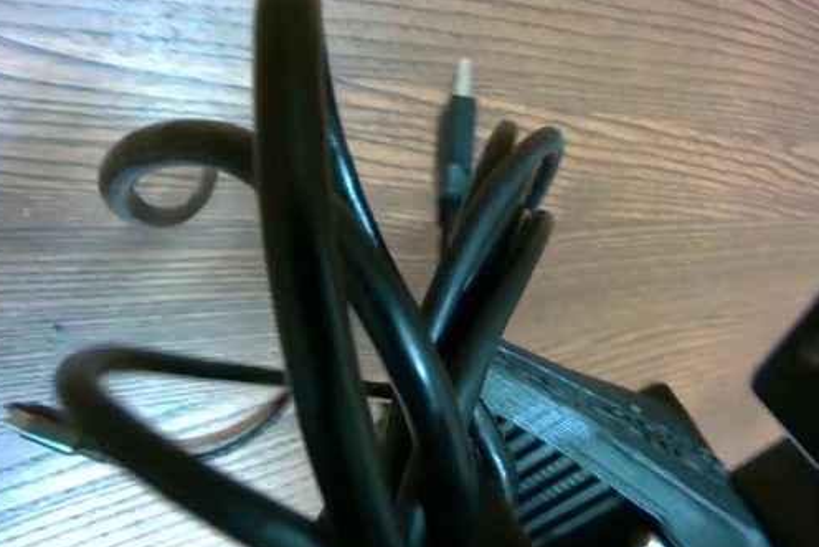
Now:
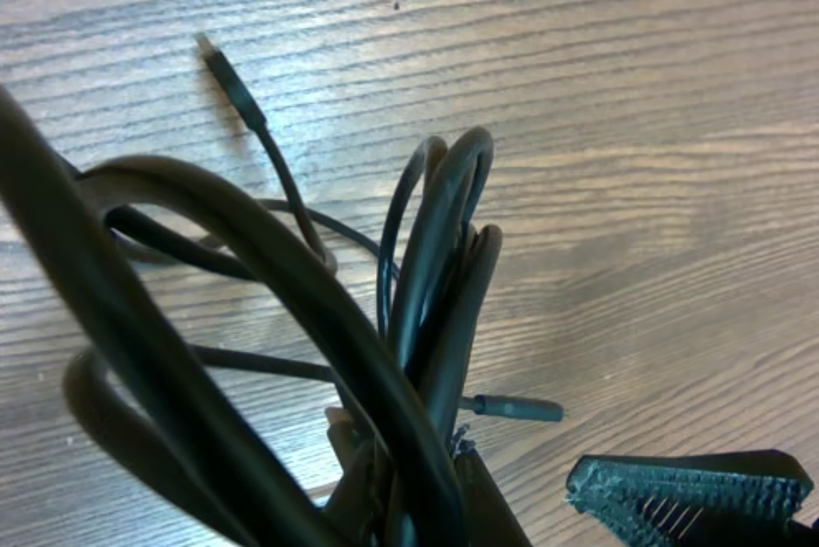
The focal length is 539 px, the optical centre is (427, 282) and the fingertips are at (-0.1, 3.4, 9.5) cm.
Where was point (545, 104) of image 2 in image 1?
[446, 37]
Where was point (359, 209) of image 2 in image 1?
[221, 95]
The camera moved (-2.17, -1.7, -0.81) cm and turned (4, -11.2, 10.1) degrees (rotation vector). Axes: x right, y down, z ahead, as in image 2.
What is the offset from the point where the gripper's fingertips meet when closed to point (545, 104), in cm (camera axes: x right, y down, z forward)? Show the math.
Match in image 1: (446, 37)
Lens distortion: small
Without the rotation = (446, 37) rotated by (-4, 11.2, -10.1) degrees = (511, 68)
Parallax in y = 68 - 104 = -36 px
Pixels from centre = 68 - 282 = -214 px
Depth = (focal length · move down - pixels from centre · move ahead) / parallax = (539 · (-1.7) - (-214) · (-0.81)) / (-36) = (-916.3 - 173.34) / (-36) = -1089.64 / (-36) = 30.3 cm
Right of the camera = (x - centre x) · depth / focal length = (545 - 427) · 30.3 / 539 = 6.6 cm
Down from the camera = (y - centre y) · depth / focal length = (104 - 282) · 30.3 / 539 = -10.0 cm
Offset = (right, down, depth) - fingertips = (6.6, -10.0, 30.3) - (-0.1, 3.4, 9.5) = (6.7, -13.4, 20.8) cm
If I closed now, would that point be between the fingertips? no
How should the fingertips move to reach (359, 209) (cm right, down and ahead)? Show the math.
Match in image 1: (221, 95)
Lens distortion: small
Without the rotation = (221, 95) rotated by (-4, 11.2, -10.1) degrees = (313, 172)
Parallax in x = 313 - 359 = -46 px
Pixels from centre = 313 - 427 = -114 px
Depth = (focal length · move right - pixels from centre · move ahead) / parallax = (539 · (-2.17) - (-114) · (-0.81)) / (-46) = (-1169.63 - 92.34) / (-46) = -1261.97 / (-46) = 27.4 cm
Right of the camera = (x - centre x) · depth / focal length = (359 - 427) · 27.4 / 539 = -3.5 cm
Down from the camera = (y - centre y) · depth / focal length = (209 - 282) · 27.4 / 539 = -3.7 cm
Offset = (right, down, depth) - fingertips = (-3.5, -3.7, 27.4) - (-0.1, 3.4, 9.5) = (-3.4, -7.1, 17.9) cm
If I closed now, would that point be between the fingertips? no
